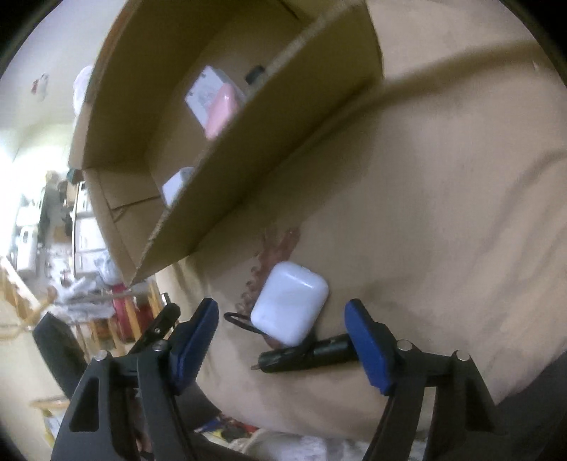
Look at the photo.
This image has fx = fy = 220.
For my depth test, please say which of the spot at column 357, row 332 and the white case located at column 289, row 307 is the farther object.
the white case located at column 289, row 307
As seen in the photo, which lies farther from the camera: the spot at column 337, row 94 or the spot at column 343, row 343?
the spot at column 343, row 343
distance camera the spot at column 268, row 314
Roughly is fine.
14cm
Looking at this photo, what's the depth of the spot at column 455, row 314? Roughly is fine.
8cm
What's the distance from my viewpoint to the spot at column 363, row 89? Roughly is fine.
10cm
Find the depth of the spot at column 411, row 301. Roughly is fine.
10cm
